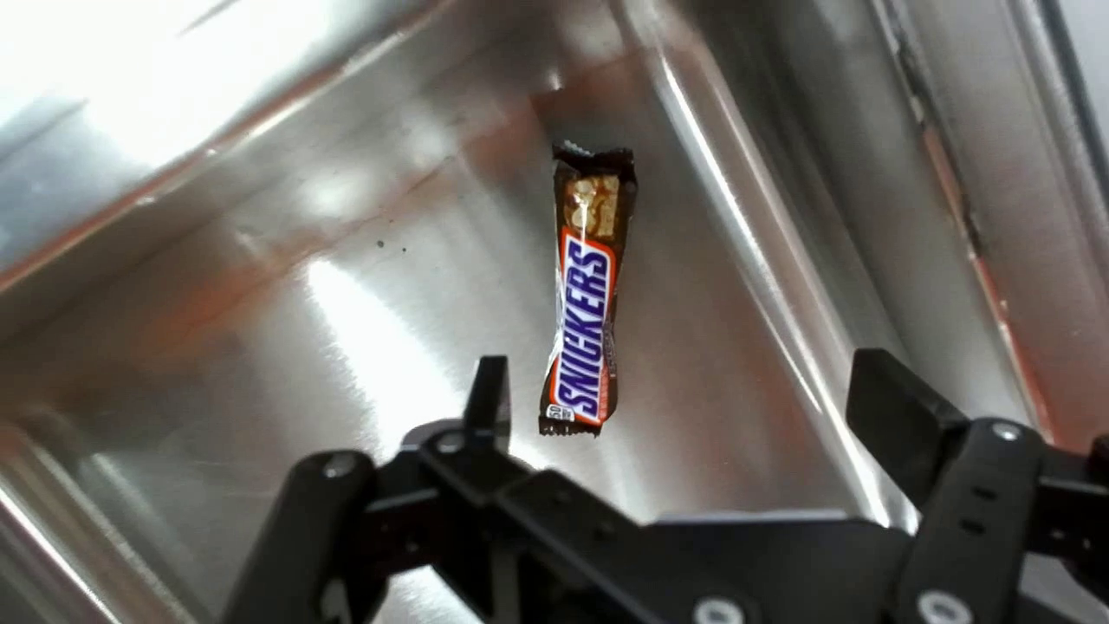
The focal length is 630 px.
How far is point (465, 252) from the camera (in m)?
0.280
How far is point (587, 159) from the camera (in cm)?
25.4
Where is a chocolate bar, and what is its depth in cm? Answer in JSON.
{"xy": [586, 303], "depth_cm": 25.8}
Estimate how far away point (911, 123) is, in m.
0.164
